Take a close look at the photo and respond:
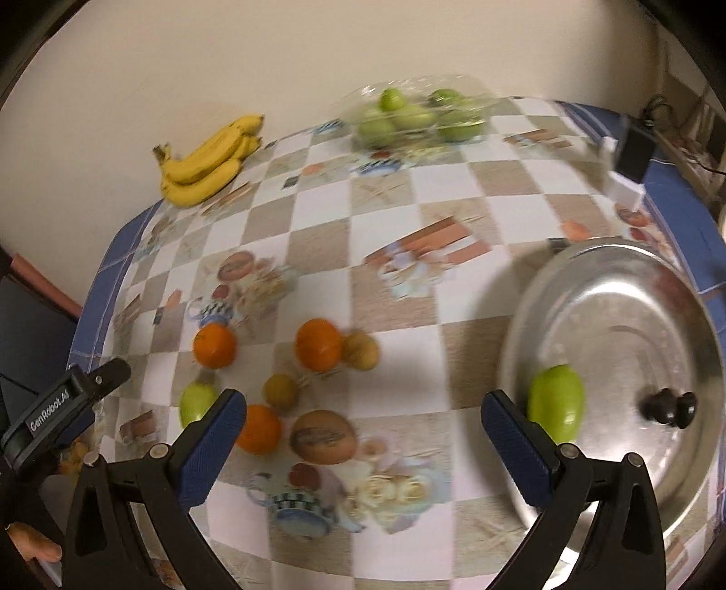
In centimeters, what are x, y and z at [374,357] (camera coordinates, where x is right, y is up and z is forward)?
(0.8, -2.9, 17.9)

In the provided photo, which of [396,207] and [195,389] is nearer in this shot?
[195,389]

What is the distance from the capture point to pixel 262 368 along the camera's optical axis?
21.8cm

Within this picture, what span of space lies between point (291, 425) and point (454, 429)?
0.117 metres

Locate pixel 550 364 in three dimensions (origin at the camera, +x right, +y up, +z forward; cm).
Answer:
(12.9, -3.6, 15.6)

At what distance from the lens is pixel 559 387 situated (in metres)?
0.123

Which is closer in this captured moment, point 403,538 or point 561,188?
point 403,538

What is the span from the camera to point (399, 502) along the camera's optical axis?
14.8 cm

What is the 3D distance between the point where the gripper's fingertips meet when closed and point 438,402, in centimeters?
6.9

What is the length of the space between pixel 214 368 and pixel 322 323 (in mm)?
115

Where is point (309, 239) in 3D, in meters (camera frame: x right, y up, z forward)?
(-0.051, 0.071, 0.265)

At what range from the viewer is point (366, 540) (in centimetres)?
13.9

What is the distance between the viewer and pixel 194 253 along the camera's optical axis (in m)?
0.320

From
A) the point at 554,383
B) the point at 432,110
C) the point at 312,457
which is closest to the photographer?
the point at 554,383

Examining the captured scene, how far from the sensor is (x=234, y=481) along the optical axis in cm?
17.8

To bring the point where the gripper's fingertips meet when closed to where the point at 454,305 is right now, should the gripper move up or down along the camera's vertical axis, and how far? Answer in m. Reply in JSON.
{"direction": "up", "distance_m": 0.042}

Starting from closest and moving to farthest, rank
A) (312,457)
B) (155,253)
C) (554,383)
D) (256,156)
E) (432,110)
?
1. (554,383)
2. (312,457)
3. (432,110)
4. (155,253)
5. (256,156)

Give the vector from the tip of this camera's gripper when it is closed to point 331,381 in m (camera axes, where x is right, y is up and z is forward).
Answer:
(-0.024, -0.014, 0.069)

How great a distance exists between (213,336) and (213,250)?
0.150 m

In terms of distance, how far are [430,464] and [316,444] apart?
3.15 inches

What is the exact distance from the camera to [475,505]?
0.438 ft

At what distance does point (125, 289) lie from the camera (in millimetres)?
362

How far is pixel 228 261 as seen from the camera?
0.946 feet

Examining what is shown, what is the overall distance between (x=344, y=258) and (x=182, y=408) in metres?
0.191

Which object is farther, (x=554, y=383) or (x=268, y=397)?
(x=268, y=397)

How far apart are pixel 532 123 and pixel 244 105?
45.7 cm

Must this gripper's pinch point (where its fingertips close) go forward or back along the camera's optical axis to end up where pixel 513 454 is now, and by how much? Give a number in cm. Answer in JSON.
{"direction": "back", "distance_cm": 5.6}
